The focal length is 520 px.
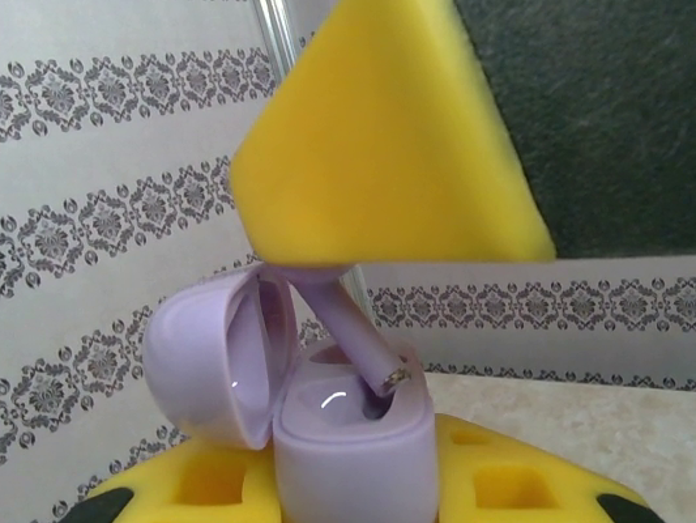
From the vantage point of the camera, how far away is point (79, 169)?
20.84 inches

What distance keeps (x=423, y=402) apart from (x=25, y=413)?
52.9 cm

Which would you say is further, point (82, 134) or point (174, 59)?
point (174, 59)

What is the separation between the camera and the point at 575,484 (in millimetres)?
64

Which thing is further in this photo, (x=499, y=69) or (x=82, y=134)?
(x=82, y=134)

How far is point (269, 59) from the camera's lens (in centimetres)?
75.5

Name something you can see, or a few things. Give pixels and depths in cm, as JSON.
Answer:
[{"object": "open charging case", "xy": [350, 462], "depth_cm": 5.6}, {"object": "purple earbud", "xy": [357, 344], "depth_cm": 7.4}]

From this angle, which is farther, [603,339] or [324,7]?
[324,7]

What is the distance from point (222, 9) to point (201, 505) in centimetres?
73.8

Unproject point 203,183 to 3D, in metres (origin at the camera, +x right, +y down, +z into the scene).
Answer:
(-0.183, -0.098, 0.652)

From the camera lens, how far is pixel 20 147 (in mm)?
487

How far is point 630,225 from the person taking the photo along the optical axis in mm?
48

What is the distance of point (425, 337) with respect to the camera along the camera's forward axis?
0.822 metres

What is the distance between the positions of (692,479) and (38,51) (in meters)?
0.732

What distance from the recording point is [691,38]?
4.5 cm

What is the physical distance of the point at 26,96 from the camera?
493 mm

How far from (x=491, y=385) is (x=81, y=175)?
0.548m

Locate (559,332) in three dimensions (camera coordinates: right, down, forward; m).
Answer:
(0.288, 0.097, 0.692)
